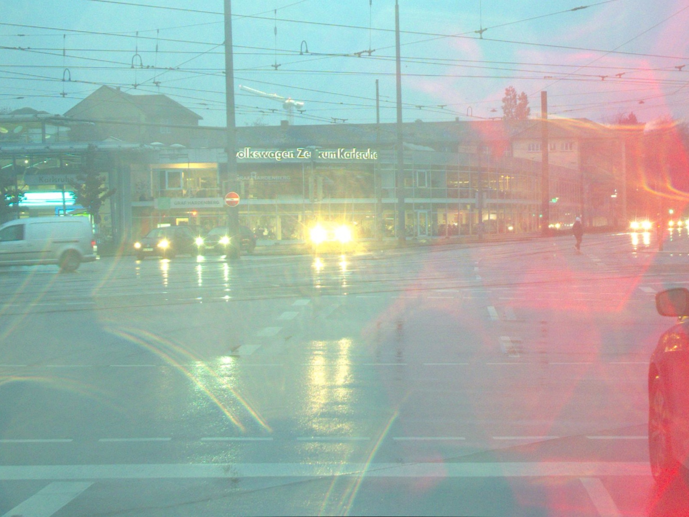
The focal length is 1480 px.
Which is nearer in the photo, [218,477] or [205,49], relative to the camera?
[218,477]

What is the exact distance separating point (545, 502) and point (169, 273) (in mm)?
52539

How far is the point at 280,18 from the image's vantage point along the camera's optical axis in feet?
197

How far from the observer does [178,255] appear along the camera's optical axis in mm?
60451

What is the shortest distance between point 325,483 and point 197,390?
51.9 meters

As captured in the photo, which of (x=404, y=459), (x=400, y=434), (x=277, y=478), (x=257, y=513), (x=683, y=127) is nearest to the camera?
(x=257, y=513)

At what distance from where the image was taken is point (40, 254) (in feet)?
161

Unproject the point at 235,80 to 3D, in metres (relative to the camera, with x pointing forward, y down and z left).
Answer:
(60.34, -7.22, 4.46)

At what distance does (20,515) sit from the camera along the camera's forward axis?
25.5 ft

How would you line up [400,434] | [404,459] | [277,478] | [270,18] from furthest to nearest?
1. [270,18]
2. [400,434]
3. [404,459]
4. [277,478]

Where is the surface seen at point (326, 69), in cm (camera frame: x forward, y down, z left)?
(6028, -767, 73)

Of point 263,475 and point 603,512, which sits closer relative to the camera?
point 603,512

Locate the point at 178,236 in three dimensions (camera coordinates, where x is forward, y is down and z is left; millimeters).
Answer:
(60469, -877, 6816)

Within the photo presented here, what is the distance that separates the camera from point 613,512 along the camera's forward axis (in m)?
8.10

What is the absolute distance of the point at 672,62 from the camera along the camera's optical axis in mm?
13668

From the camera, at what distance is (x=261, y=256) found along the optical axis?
60.7 meters

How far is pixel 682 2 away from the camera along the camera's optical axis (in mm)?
13583

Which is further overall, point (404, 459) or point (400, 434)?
point (400, 434)

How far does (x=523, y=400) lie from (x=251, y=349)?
157 feet

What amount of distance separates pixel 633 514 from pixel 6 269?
4285 cm

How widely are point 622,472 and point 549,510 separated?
1.35 meters

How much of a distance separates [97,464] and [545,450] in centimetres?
306

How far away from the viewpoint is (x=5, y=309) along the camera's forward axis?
25.7 m
